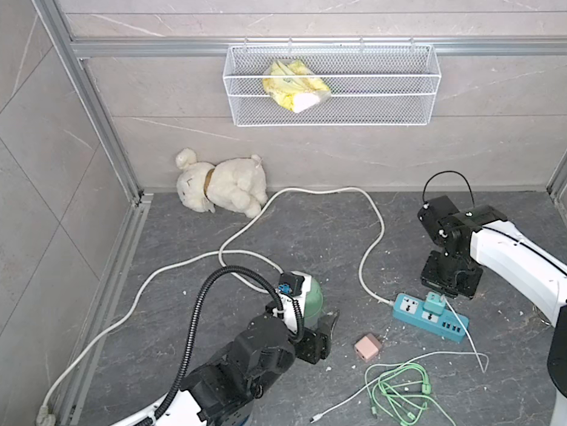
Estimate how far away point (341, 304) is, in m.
1.013
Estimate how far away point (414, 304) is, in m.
0.977
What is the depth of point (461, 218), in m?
0.679
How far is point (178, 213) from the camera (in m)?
1.191
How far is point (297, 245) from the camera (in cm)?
111.8
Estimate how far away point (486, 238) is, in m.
0.633
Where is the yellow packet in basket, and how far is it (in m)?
(292, 84), 0.866 m
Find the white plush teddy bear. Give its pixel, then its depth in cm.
(232, 184), 112.3 cm
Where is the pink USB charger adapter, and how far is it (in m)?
(366, 347), 0.920 m
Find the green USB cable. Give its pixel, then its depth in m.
(398, 393), 0.822 m
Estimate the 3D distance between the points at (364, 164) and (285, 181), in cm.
22.9
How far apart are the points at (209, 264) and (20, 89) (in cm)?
51.5
